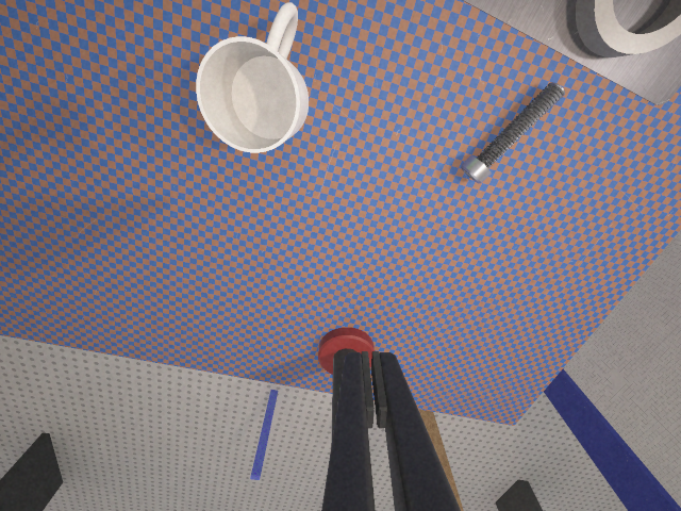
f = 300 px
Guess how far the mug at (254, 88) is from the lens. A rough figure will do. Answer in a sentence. Seen from the camera, the mug at (254, 88) lies at a depth of 31 cm.
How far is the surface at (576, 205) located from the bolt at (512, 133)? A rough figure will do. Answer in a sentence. The Euclidean distance from the surface at (576, 205) to the bolt at (512, 133) measures 15 cm.
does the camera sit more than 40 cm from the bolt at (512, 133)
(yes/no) no
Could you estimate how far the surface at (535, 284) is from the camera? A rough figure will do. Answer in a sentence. From the viewpoint of this photo, the surface at (535, 284) is 43 cm away.
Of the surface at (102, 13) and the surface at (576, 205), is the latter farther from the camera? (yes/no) yes
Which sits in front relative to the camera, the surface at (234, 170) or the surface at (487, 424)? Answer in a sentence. Comparing the surface at (234, 170) and the surface at (487, 424), the smaller distance from the camera belongs to the surface at (234, 170).
